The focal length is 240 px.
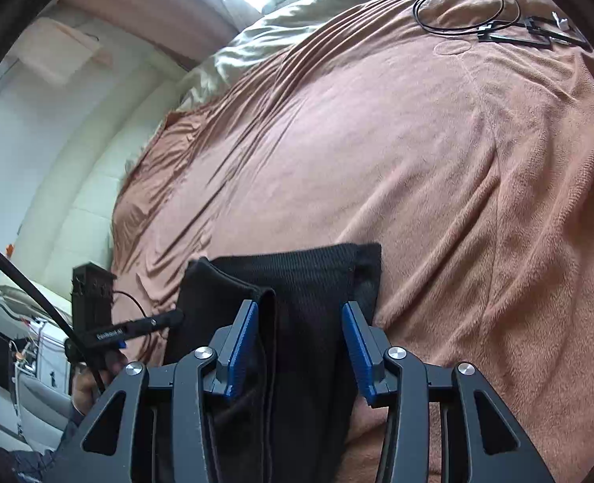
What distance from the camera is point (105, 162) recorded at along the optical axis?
102.7 centimetres

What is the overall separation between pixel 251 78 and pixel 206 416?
664 mm

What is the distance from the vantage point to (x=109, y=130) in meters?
1.06

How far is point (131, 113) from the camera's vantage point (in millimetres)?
1164

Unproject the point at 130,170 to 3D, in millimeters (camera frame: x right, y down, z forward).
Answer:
(-760, -324, 895)

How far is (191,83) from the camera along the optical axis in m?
0.98

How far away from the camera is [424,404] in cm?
4.8

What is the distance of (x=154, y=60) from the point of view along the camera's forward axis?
1.18 meters

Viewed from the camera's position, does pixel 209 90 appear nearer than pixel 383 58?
No

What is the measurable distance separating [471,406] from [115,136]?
169.7 centimetres

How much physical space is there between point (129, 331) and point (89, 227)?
1.18 metres

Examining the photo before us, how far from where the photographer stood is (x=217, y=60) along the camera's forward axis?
81.7 cm

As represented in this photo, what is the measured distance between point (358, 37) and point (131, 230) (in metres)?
0.88

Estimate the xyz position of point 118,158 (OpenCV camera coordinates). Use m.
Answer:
(-1.027, -0.481, 1.077)

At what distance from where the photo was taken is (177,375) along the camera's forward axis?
0.198 feet

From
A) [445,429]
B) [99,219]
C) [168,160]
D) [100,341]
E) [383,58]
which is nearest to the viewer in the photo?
[445,429]

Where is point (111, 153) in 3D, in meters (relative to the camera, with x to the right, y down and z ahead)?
(-1.085, -0.520, 1.053)

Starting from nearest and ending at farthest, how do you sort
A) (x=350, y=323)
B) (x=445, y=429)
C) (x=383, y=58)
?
(x=445, y=429), (x=350, y=323), (x=383, y=58)

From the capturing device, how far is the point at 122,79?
1.10 meters

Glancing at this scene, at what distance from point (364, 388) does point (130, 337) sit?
26.3cm

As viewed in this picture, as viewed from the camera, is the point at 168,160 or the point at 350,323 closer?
the point at 350,323

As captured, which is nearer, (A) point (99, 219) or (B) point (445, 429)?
(B) point (445, 429)
